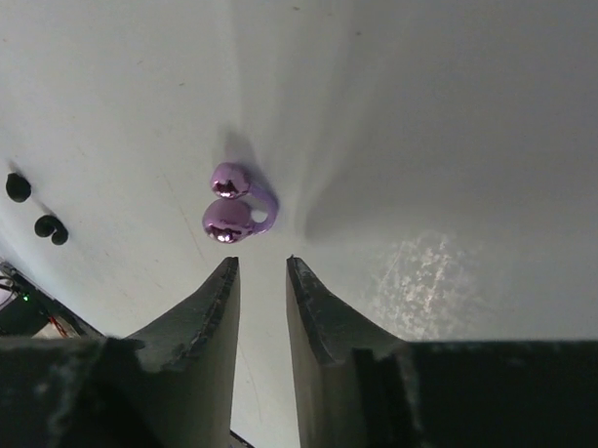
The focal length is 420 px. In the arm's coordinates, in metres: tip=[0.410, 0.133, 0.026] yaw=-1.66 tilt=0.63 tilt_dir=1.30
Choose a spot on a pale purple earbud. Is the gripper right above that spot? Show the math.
Pale purple earbud: at (228, 223)
Where the gripper would land: (284, 240)
Offset right in the image ≈ -0.015 m
Offset up in the image ≈ 0.013 m
Image right, in the arm's axes = (cos(yaw), sin(yaw)) = (cos(-1.66), sin(-1.66)) = (-0.089, -0.996)
Image up, in the arm's axes = (-sin(yaw), cos(yaw)) = (0.996, -0.089)
Move = offset right * image right + offset up * image up = -0.015 * (-0.089, -0.996) + 0.013 * (0.996, -0.089) = (0.014, 0.014) m
Target = tip + move = (0.410, 0.133) + (0.014, 0.014) = (0.424, 0.147) m
Distance to move = sqrt(0.014^2 + 0.014^2) = 0.01980 m
Lined up (within 0.02 m)? 0.01980 < 0.02, so yes
